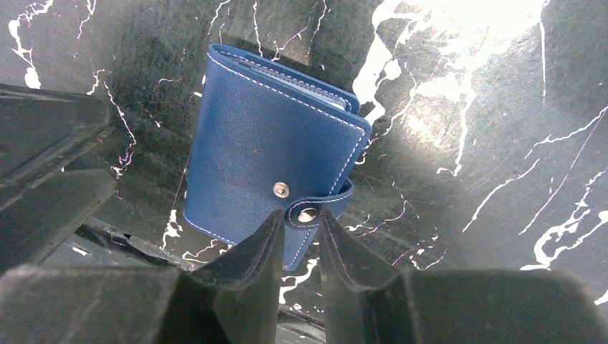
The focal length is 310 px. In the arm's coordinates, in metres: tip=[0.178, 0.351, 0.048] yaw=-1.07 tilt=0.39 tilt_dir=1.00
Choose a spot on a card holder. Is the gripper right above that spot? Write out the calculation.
Card holder: at (282, 136)
Going straight down, the gripper lands at: (293, 198)
Gap right in the picture ~ -0.005 m
Gap up in the picture ~ 0.035 m
Picture right, in the arm's axes = (cos(yaw), sin(yaw)) = (cos(-1.07), sin(-1.07)) = (0.480, -0.877)
Picture up, in the arm's axes = (-sin(yaw), cos(yaw)) = (0.877, 0.480)
Move = gap right * picture right + gap up * picture up = -0.005 * (0.480, -0.877) + 0.035 * (0.877, 0.480) = (0.028, 0.021) m
New position = tip + move = (0.178, 0.351) + (0.028, 0.021) = (0.206, 0.372) m
Length of the move = sqrt(0.028**2 + 0.021**2) = 0.035 m
Lined up (within 0.02 m)? 0.035 >= 0.02, so no
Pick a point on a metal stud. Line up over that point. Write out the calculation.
Metal stud: at (282, 189)
Going straight down, the gripper lands at: (293, 198)
Gap right in the picture ~ -0.006 m
Gap up in the picture ~ 0.006 m
Picture right, in the arm's axes = (cos(yaw), sin(yaw)) = (cos(-1.07), sin(-1.07)) = (0.480, -0.877)
Picture up, in the arm's axes = (-sin(yaw), cos(yaw)) = (0.877, 0.480)
Move = gap right * picture right + gap up * picture up = -0.006 * (0.480, -0.877) + 0.006 * (0.877, 0.480) = (0.002, 0.008) m
New position = tip + move = (0.178, 0.351) + (0.002, 0.008) = (0.180, 0.359) m
Length of the move = sqrt(0.002**2 + 0.008**2) = 0.008 m
Already lined up (within 0.02 m)? 0.008 < 0.02, so yes
